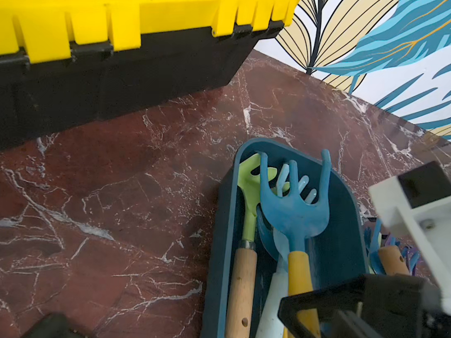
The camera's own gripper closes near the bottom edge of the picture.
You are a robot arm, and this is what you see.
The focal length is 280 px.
Q: How far apart are the jaw tips and the wooden handle at 241,287, in m?
A: 0.182
